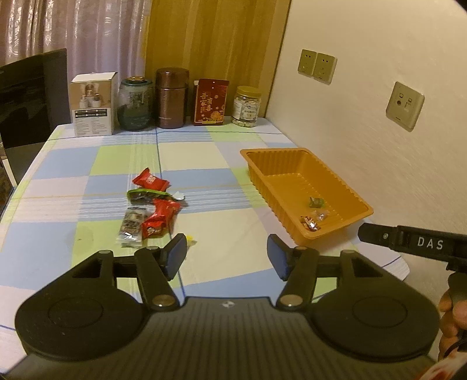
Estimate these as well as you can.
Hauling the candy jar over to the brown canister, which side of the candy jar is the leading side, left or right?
left
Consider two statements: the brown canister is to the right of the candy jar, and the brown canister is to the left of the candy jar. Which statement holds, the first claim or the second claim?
the second claim
